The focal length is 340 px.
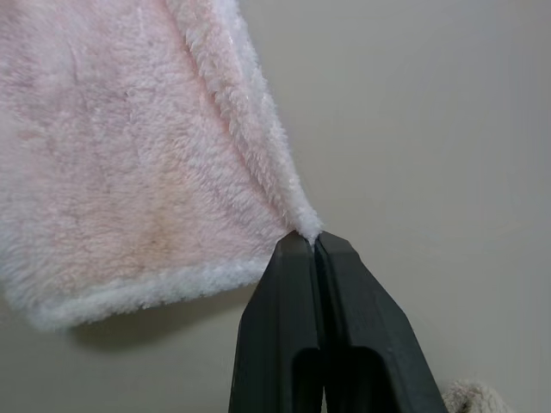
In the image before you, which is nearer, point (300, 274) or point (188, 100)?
point (300, 274)

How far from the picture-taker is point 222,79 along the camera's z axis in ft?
0.332

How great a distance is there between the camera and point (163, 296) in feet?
0.291

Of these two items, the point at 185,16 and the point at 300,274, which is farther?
the point at 185,16

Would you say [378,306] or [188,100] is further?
[188,100]

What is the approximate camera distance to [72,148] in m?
0.092

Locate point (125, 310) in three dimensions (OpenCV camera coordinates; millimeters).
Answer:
(-37, 26, 86)

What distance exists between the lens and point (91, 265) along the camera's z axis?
86 millimetres

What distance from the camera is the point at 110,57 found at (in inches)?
3.86

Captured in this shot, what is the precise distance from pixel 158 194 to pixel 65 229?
2.5 cm

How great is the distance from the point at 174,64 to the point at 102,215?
49 millimetres

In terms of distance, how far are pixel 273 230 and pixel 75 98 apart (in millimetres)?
67

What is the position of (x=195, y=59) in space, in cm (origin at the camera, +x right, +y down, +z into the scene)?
(-2.3, -4.4, 10.3)

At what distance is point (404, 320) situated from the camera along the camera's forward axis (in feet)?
0.215

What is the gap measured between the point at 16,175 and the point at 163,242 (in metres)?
0.041

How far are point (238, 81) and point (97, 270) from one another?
0.215ft

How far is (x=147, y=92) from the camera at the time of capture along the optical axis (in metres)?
0.099

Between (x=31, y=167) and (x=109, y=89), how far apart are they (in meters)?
0.030

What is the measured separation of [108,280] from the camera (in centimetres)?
8.7

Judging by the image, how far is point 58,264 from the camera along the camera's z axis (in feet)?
0.275

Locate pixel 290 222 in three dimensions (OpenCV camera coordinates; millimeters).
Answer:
(5, 5, 97)
